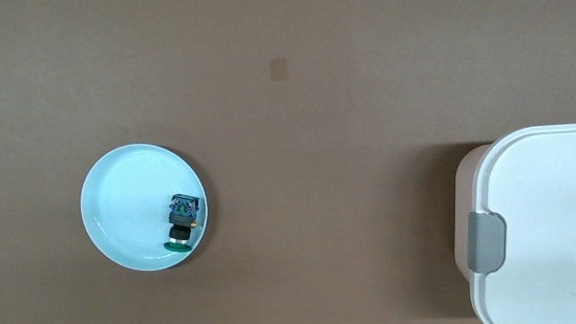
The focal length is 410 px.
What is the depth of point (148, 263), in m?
0.600
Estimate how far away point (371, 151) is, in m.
0.575
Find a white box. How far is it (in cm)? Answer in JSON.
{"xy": [546, 299], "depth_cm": 43.1}
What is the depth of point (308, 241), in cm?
59.7
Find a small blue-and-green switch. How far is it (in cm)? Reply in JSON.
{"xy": [184, 220], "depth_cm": 56.8}
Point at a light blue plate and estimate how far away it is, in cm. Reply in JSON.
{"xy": [121, 216], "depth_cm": 60.3}
